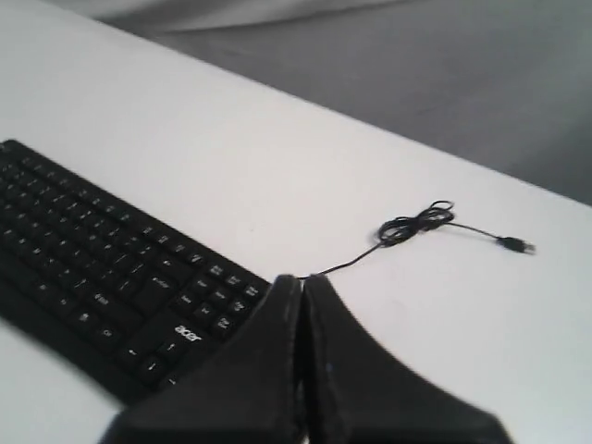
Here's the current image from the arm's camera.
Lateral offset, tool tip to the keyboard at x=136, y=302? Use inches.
5.0 inches left, more or less.
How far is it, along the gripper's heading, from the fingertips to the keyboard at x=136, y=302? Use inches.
I'd say 8.5 inches.
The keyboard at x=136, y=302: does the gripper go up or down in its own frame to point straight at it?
It's down.
